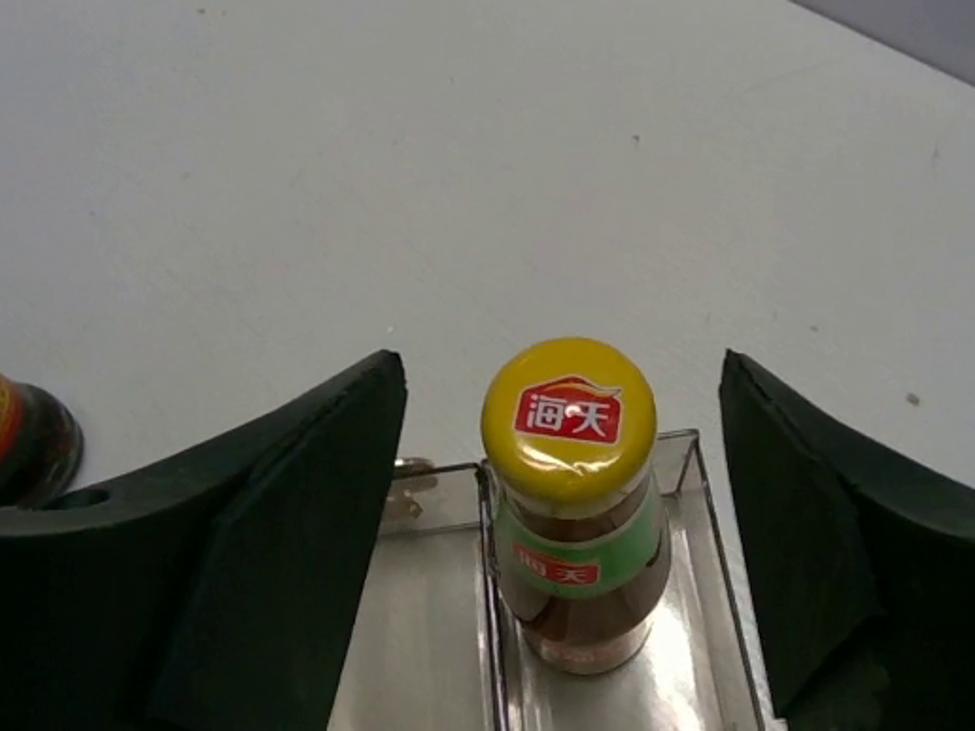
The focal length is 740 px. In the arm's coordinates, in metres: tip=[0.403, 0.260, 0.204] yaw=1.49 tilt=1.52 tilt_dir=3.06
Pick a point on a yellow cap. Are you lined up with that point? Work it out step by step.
Yellow cap: at (567, 408)
Going straight down, the gripper lands at: (560, 371)
Gap right in the picture ≈ 0.002 m
Gap up in the picture ≈ -0.012 m
Picture right, in the arm's axes = (cos(yaw), sin(yaw)) = (cos(1.49), sin(1.49)) = (0.081, 0.997)
Picture up, in the arm's axes = (-sin(yaw), cos(yaw)) = (-0.997, 0.081)
Move = gap right · picture right + gap up · picture up = 0.002 · (0.081, 0.997) + (-0.012) · (-0.997, 0.081) = (0.012, 0.001) m
New position = tip + move = (0.403, 0.260) + (0.012, 0.001) = (0.415, 0.261) m
Length of the move = √(0.012² + 0.001²) = 0.012 m
Lined up (within 0.02 m)? 0.012 < 0.02, so yes
